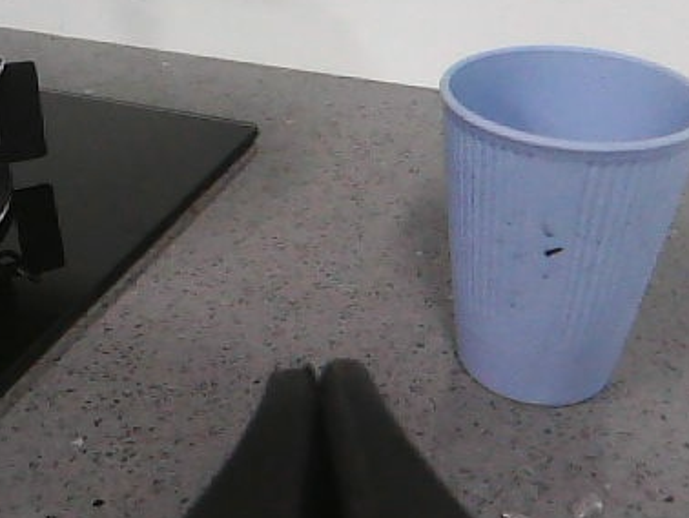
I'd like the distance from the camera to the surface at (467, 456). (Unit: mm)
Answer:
Maybe 297 mm.
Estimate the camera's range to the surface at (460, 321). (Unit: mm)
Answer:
Somewhere near 321 mm.
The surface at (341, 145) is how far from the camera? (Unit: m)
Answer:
Approximately 0.492 m.
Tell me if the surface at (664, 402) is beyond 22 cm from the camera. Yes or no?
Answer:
Yes
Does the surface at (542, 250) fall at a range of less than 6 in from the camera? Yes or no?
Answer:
No
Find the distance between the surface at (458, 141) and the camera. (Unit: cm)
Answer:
Maybe 27.5 cm.
